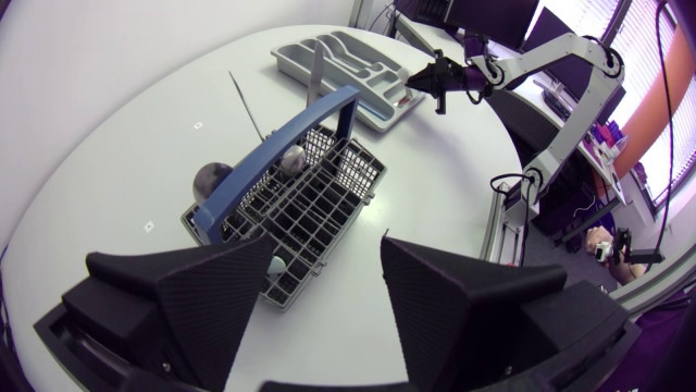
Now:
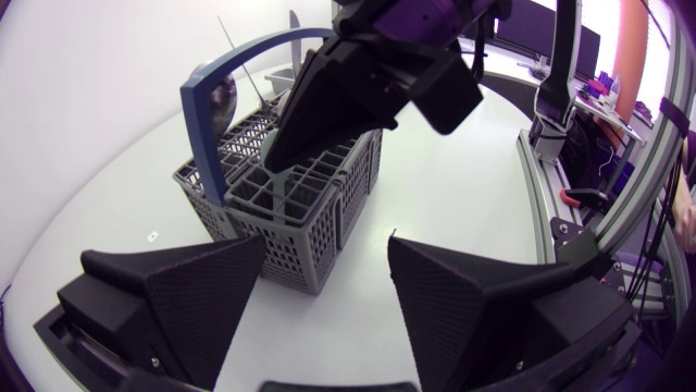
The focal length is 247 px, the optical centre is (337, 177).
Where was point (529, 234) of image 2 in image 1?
hidden
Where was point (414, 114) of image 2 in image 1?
[409, 133]
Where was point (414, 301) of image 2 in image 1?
on the gripper
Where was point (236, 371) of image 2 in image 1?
hidden
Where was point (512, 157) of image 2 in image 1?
[484, 206]
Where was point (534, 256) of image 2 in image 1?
hidden
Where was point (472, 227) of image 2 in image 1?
hidden
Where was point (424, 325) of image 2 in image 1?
on the gripper
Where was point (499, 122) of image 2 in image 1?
[488, 160]
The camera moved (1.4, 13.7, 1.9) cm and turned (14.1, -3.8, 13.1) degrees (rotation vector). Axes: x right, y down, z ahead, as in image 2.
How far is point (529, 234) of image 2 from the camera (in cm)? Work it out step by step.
Same point in image 1: hidden, so can't triangulate
Depth by eye ~ 26.9 cm
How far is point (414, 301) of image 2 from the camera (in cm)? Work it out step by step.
Same point in image 1: it moves with the camera, so can't triangulate
Depth by eye ~ 7.4 cm
